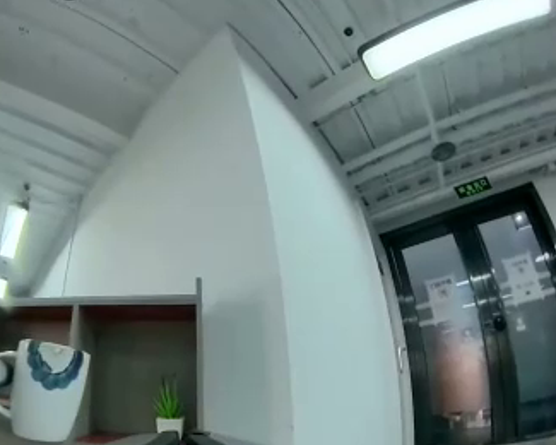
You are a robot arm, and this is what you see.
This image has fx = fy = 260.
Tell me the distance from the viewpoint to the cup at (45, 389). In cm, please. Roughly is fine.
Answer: 13 centimeters.
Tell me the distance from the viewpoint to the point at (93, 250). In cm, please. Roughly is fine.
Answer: 133 centimeters.
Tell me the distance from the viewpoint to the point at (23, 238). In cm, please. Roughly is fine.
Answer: 222 centimeters.
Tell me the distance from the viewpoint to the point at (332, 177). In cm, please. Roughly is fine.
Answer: 168 centimeters.
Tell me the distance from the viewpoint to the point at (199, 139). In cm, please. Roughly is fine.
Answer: 101 centimeters.
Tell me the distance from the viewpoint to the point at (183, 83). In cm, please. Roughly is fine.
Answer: 141 centimeters.
